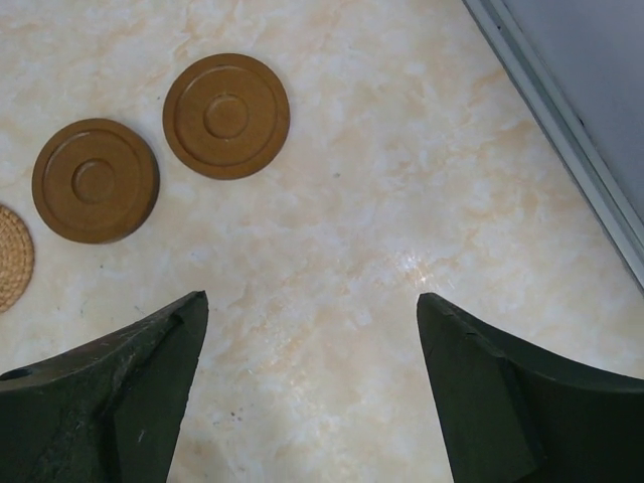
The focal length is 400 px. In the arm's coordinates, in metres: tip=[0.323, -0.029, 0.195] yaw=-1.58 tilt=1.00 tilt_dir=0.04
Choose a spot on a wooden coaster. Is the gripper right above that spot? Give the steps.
Wooden coaster: at (226, 115)
Where the gripper would land: (331, 295)
Gap right in the picture ≈ -0.089 m
Gap up in the picture ≈ 0.153 m
Picture right, in the arm's axes = (cos(yaw), sin(yaw)) = (cos(-1.58), sin(-1.58)) = (-0.009, -1.000)
Picture up, in the arm's axes = (-sin(yaw), cos(yaw)) = (1.000, -0.009)
Move = gap right × picture right + gap up × picture up = -0.089 × (-0.009, -1.000) + 0.153 × (1.000, -0.009) = (0.154, 0.088) m
Target = tip + move = (0.323, -0.029) + (0.154, 0.088) = (0.477, 0.059) m
Distance to move = √(0.154² + 0.088²) = 0.177 m
Lined up (within 0.02 m)? 0.177 ≥ 0.02, so no
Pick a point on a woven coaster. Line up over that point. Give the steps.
Woven coaster: at (16, 247)
Where the gripper would land: (331, 295)
Gap right in the picture ≈ -0.275 m
Gap up in the picture ≈ 0.040 m
Picture right, in the arm's axes = (cos(yaw), sin(yaw)) = (cos(-1.58), sin(-1.58)) = (-0.009, -1.000)
Picture up, in the arm's axes = (-sin(yaw), cos(yaw)) = (1.000, -0.009)
Move = gap right × picture right + gap up × picture up = -0.275 × (-0.009, -1.000) + 0.040 × (1.000, -0.009) = (0.042, 0.275) m
Target = tip + move = (0.323, -0.029) + (0.042, 0.275) = (0.365, 0.246) m
Distance to move = √(0.042² + 0.275²) = 0.278 m
Lined up to begin with (within 0.02 m)? 0.278 ≥ 0.02, so no
